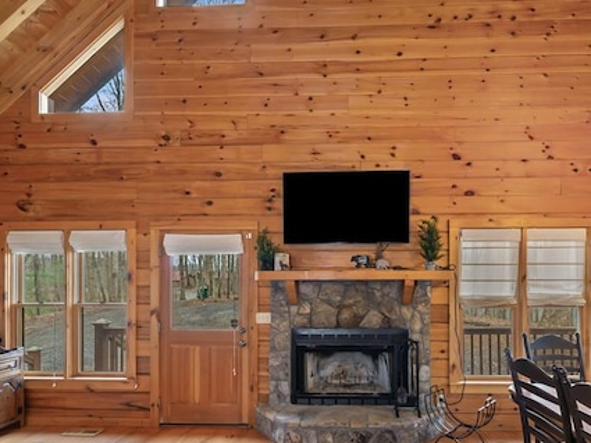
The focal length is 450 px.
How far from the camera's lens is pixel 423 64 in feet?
15.2

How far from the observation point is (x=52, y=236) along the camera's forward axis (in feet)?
16.9

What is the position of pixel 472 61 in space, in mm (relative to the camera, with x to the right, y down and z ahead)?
(1851, -1669, 4570)

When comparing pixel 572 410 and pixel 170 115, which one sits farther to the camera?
pixel 170 115

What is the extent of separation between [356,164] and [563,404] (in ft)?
10.3

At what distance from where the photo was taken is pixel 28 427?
16.1ft

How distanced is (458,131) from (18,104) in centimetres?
473

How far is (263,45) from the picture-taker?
4.92 meters

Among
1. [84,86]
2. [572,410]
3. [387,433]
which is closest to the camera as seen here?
[572,410]

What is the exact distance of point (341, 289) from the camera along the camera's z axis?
15.0ft

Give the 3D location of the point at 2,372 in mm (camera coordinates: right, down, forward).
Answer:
(-2820, 1481, 4658)

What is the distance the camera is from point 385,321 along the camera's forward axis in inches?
176

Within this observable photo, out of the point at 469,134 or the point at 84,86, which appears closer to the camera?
the point at 469,134

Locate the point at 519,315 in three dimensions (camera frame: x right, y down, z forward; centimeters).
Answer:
(235, 99, 443)

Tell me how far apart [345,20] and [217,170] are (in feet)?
6.82

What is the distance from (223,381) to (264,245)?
1.51 m

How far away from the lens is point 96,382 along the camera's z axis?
492 cm

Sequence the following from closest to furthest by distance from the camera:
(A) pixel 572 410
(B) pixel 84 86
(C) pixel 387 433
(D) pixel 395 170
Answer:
(A) pixel 572 410, (C) pixel 387 433, (D) pixel 395 170, (B) pixel 84 86

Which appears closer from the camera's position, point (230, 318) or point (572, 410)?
point (572, 410)

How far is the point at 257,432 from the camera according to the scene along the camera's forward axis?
14.6ft

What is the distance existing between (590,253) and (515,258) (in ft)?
2.54

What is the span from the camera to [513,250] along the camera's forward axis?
439 centimetres

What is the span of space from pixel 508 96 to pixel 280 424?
3.97 metres
